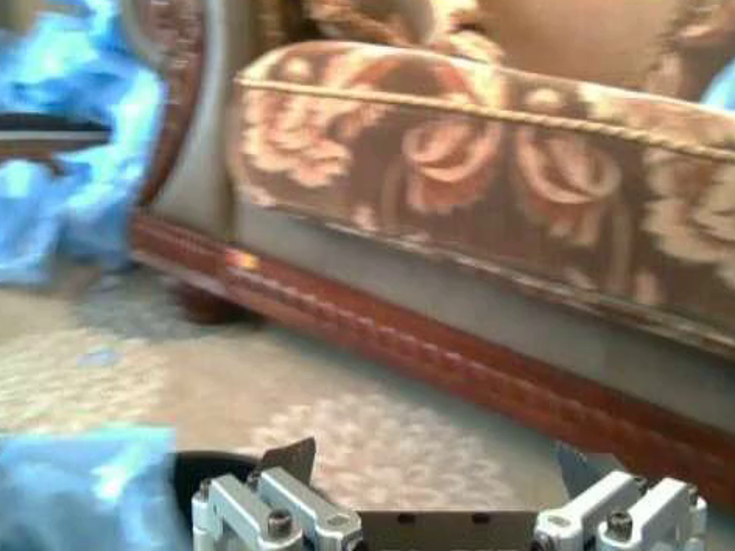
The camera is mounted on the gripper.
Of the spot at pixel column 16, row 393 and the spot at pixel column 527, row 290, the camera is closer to the spot at pixel column 527, row 290.
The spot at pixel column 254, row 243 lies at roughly 97 cm from the camera.
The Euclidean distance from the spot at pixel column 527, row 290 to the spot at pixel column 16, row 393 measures 80 cm.
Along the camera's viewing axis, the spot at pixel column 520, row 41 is 145 cm out.
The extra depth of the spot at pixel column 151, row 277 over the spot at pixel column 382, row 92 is 49 cm.
